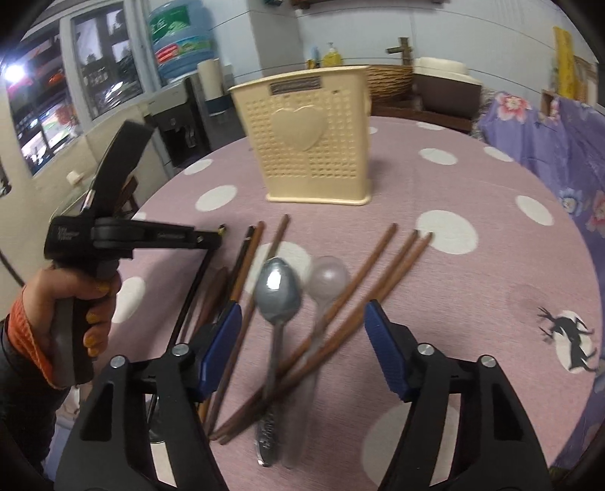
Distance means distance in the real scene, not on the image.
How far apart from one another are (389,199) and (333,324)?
170 millimetres

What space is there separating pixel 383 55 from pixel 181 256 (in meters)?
1.20

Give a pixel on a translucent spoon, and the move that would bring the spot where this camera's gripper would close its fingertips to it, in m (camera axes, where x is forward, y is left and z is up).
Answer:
(326, 279), offset (0.066, -0.019, 0.006)

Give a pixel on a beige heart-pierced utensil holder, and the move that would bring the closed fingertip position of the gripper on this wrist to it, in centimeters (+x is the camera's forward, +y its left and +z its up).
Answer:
(313, 147), offset (10.0, -1.0, 13.7)

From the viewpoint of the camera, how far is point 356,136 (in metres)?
0.21

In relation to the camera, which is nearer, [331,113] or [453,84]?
[331,113]

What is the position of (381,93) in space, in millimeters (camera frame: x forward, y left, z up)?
(653, -272, 522)

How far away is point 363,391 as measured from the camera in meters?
0.12

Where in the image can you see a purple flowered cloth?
(548, 143)

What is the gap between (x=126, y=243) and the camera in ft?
0.39

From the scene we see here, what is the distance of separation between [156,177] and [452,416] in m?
1.27

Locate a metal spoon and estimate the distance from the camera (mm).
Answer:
[278,291], 176 mm

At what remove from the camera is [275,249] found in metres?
0.23

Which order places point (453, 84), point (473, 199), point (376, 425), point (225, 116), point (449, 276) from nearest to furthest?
point (376, 425), point (449, 276), point (473, 199), point (453, 84), point (225, 116)

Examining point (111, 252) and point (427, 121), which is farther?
point (427, 121)

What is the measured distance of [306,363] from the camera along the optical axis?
0.14m

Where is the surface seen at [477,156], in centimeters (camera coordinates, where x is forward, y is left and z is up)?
(32.6, -33.0, 16.7)

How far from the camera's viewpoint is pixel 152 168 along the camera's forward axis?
3.015ft

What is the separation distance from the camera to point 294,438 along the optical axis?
0.11m

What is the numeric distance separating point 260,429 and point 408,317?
131 millimetres

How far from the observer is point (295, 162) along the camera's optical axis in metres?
0.25
